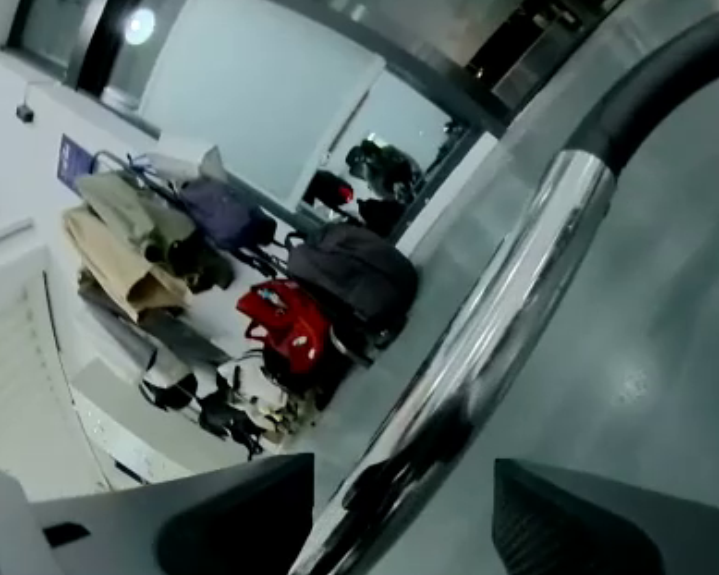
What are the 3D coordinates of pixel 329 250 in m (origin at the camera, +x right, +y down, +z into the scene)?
(-0.090, -0.113, 0.858)

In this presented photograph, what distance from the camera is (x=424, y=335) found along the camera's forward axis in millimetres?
633

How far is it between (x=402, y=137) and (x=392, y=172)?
0.591 feet

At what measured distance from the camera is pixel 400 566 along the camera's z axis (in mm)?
244

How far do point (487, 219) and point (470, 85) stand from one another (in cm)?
83.0

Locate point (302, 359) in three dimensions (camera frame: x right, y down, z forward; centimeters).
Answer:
(-20.7, 25.2, 97.0)

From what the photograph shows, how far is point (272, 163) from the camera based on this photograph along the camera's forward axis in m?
1.46

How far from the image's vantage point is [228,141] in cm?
144.3

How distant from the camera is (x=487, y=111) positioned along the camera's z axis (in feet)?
3.55

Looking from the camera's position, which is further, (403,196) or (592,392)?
(403,196)

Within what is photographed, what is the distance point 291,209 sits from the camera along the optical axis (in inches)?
60.30

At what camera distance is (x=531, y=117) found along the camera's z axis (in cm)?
88.4

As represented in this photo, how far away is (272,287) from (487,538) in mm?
957

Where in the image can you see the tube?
(487, 315)

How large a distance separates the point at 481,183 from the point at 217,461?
221.5 cm

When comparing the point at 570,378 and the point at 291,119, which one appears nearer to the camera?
the point at 570,378

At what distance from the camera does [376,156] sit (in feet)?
4.52
